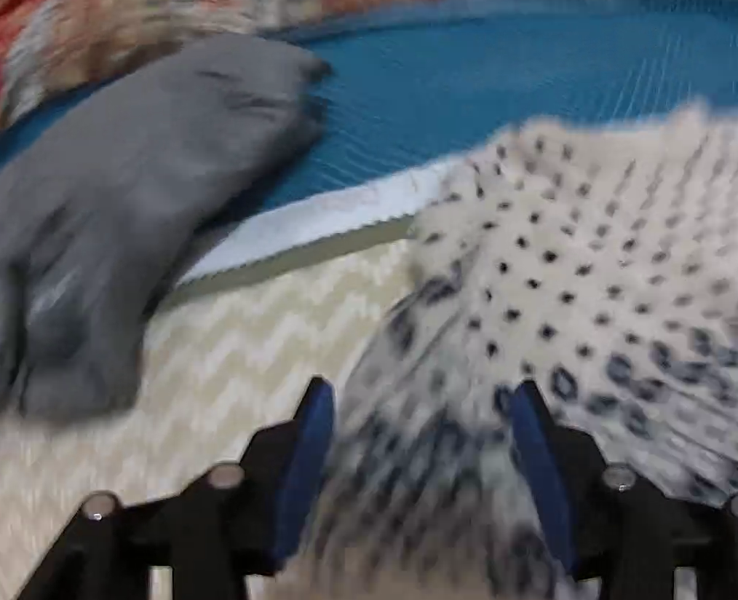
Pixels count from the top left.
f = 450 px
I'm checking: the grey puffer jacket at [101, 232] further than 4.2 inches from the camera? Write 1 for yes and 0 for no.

1

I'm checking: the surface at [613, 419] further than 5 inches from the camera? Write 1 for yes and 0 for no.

1

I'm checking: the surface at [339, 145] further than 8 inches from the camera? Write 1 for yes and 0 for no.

1

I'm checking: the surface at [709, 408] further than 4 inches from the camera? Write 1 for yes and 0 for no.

1

